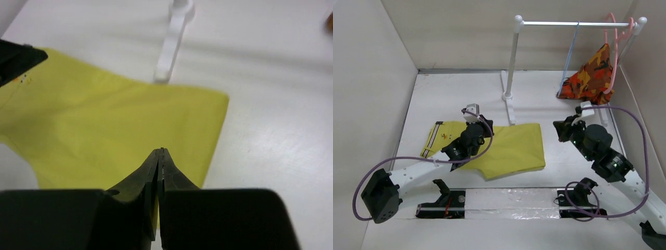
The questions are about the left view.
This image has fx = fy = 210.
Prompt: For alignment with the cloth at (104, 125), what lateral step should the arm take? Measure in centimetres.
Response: 12.2 cm to the left

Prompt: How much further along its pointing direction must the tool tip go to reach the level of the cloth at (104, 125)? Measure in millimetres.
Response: Approx. 189 mm

